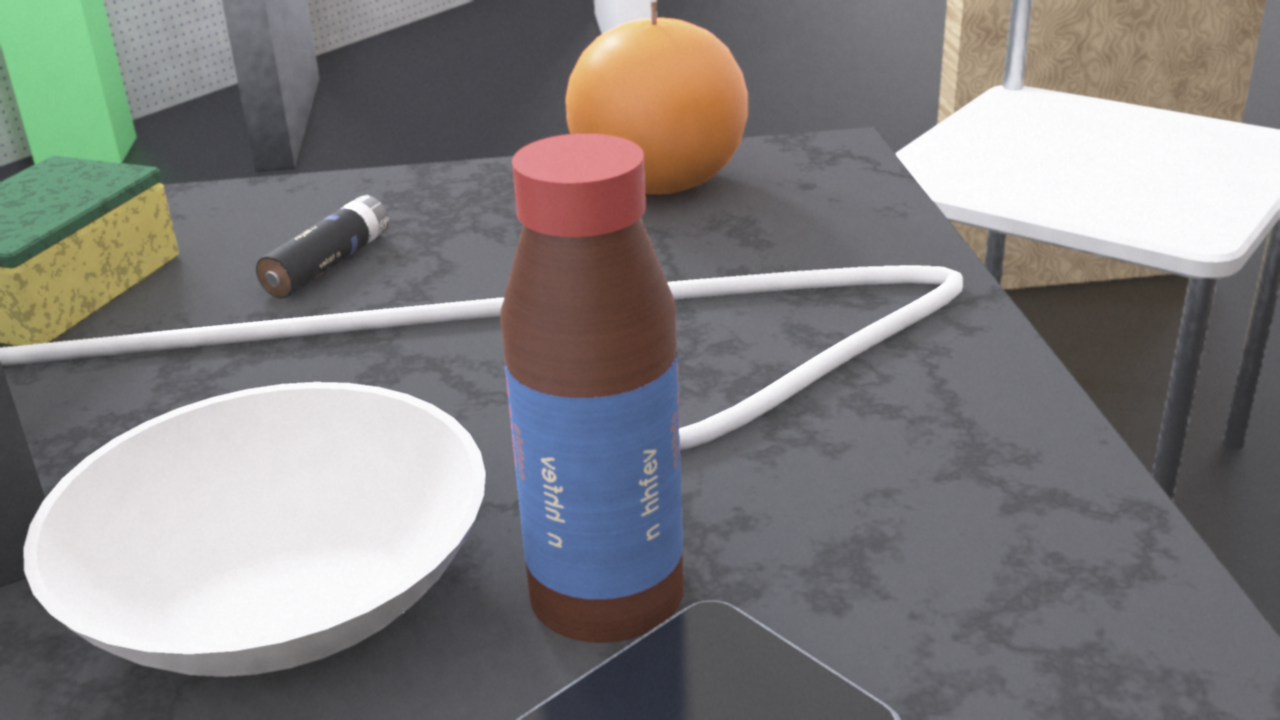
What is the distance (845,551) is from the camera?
0.378 m

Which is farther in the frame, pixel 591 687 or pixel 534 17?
pixel 534 17

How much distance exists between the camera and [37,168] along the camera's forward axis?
0.550m

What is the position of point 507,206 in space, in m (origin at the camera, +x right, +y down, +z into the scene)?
(-0.060, -0.069, 0.599)

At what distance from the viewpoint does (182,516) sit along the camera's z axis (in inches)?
15.26

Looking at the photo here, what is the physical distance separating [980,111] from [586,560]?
5.155 ft

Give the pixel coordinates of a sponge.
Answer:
(76, 242)

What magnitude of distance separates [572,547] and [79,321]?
0.277 meters

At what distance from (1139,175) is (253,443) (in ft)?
4.572

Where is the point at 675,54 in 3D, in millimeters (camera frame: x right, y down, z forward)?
(15, -129, 559)

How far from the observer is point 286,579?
37.0 cm

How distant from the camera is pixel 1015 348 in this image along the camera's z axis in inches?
18.60

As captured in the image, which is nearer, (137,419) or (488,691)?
(488,691)

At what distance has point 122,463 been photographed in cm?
38.2

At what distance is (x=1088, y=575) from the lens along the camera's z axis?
0.365 meters

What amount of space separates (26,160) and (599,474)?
3111 mm

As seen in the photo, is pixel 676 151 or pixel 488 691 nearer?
pixel 488 691

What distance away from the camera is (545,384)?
1.022ft
